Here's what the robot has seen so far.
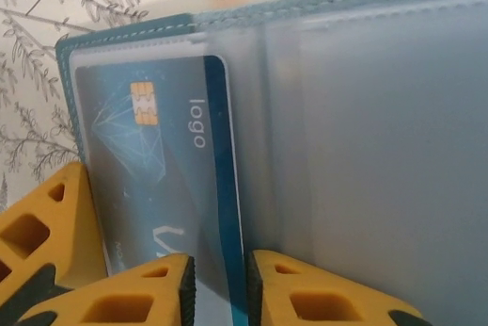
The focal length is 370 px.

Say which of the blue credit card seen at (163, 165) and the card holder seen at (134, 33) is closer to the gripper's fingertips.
The blue credit card is nearest.

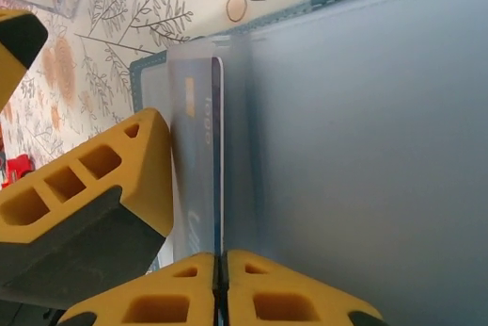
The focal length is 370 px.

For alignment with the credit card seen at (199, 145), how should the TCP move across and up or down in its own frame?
0.6 cm left and 2.2 cm up to line up with the credit card seen at (199, 145).

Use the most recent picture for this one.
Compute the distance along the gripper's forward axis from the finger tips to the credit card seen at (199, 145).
Looks like 2.6 cm.

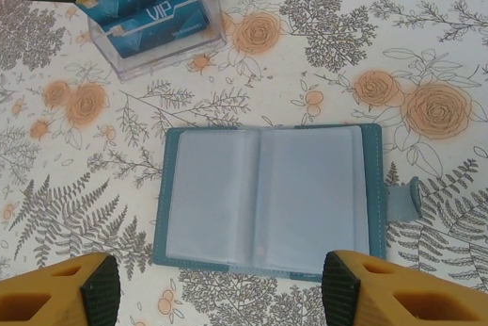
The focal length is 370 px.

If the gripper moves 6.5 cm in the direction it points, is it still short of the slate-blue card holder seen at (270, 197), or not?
yes

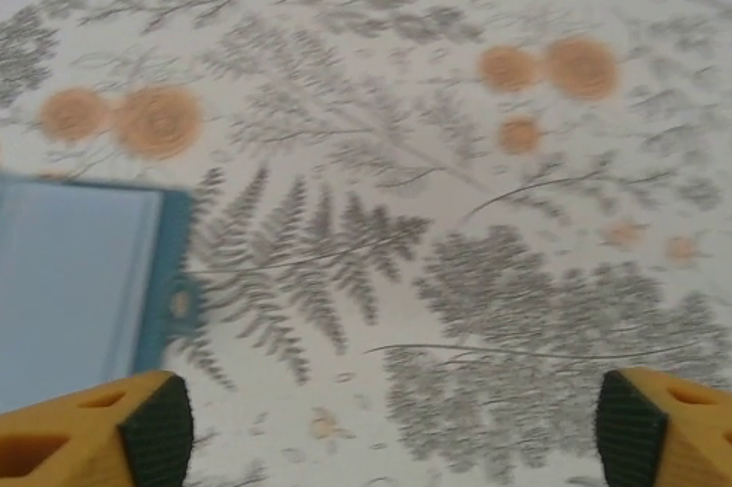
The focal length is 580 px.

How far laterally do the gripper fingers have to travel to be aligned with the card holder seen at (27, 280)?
Probably 15.3 cm left.

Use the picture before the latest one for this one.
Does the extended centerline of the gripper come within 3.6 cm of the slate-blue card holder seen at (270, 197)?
no

